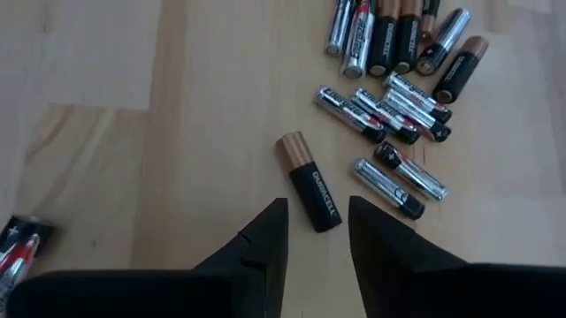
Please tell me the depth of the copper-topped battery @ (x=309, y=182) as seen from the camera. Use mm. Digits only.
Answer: 136
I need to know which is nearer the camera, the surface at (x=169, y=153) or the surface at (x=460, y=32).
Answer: surface at (x=169, y=153)
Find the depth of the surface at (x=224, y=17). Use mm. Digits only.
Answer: 152
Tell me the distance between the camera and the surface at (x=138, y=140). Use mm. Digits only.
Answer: 130
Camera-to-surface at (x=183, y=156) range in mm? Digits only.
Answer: 133
